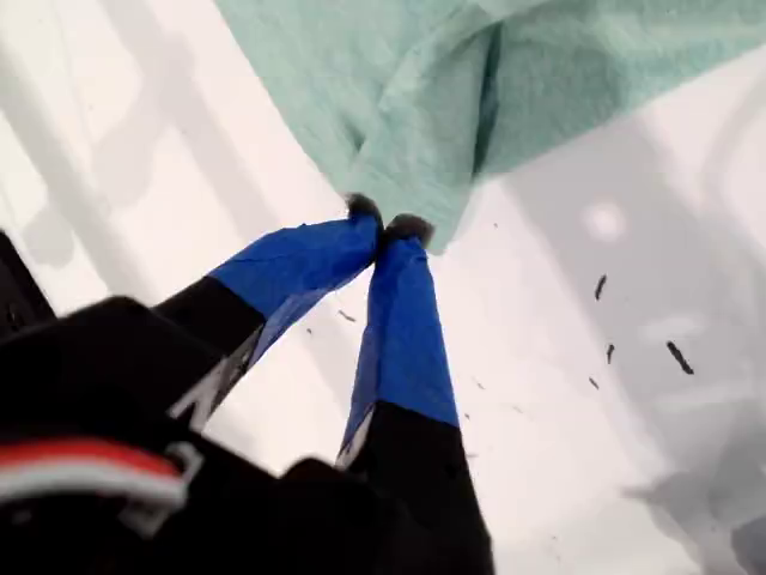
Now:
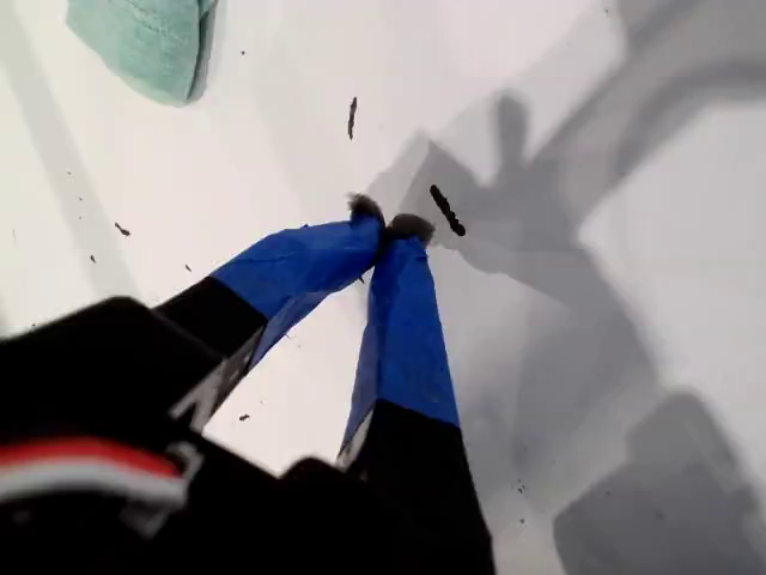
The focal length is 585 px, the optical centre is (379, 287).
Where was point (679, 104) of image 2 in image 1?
out of view
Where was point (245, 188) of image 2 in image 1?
[502, 284]
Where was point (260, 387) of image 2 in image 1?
[496, 421]
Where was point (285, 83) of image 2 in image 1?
[557, 220]
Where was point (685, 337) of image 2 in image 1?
out of view
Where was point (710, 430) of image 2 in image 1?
out of view
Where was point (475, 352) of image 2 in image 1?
[718, 414]
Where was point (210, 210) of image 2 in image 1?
[458, 293]
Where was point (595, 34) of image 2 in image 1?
out of view
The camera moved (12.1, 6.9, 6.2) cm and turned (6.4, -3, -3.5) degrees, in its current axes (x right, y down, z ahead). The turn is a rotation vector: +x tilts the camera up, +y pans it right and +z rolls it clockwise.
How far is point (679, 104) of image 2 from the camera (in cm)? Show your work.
In image 1: out of view, so can't triangulate
Depth ~ 12.2 cm
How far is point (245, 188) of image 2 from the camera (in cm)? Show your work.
In image 1: (502, 284)
Lens distortion: small
With the camera's turn undone = (502, 284) rotated by (-6.4, 3, 3.5) degrees = (533, 359)
Disparity in x = 533 - 245 = 288 px
Pixels from centre = 533 - 379 = 154 px
Depth = (focal length * move right - pixels from centre * move ahead) / disparity = (585 * 12.1 - 154 * 6.2) / 288 = (7078.5 - 954.8) / 288 = 6123.7 / 288 = 21.3 cm
